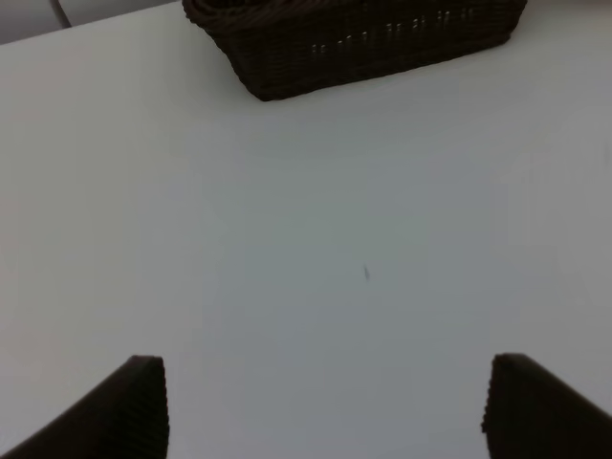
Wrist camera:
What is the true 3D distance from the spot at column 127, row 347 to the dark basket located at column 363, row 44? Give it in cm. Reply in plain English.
The estimated distance from the dark basket located at column 363, row 44 to the spot at column 127, row 347 is 29 cm.
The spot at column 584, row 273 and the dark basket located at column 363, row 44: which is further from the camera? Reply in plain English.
In terms of distance to the camera, between the spot at column 584, row 273 and the dark basket located at column 363, row 44 the larger belongs to the dark basket located at column 363, row 44.
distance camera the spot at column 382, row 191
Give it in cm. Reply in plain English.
From the lens, the spot at column 382, row 191 is about 44 cm away.
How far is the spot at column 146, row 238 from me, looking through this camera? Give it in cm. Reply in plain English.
The camera sees the spot at column 146, row 238 at a depth of 44 cm.
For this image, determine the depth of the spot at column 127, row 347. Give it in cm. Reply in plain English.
The z-distance from the camera to the spot at column 127, row 347 is 39 cm.
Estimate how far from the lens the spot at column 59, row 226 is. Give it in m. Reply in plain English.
The range from the camera to the spot at column 59, row 226 is 0.46 m.
